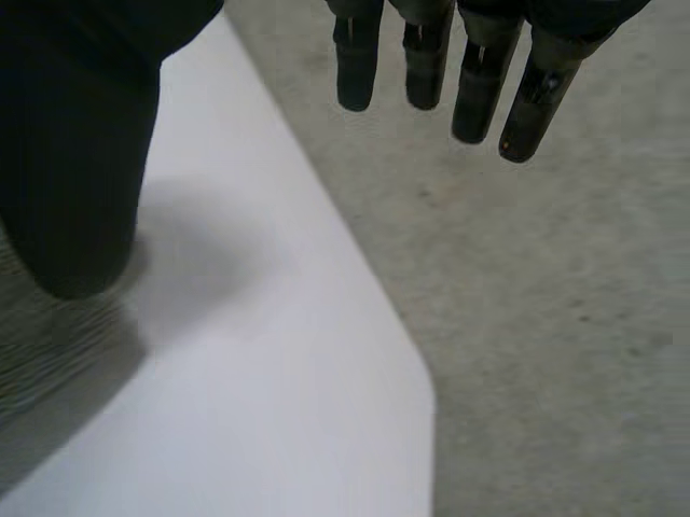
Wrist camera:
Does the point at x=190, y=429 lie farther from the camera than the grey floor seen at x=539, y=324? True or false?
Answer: False.
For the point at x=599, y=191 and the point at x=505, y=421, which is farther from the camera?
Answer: The point at x=505, y=421.
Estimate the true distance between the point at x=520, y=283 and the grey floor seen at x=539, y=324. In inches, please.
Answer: 2.5 inches.
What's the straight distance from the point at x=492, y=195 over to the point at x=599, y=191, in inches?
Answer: 4.7 inches.
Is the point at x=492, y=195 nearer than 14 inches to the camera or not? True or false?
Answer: False.
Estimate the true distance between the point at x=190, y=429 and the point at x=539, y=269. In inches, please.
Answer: 18.2 inches.
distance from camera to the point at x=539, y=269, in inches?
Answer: 20.7 inches.
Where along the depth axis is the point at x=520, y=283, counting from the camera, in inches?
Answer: 21.1 inches.
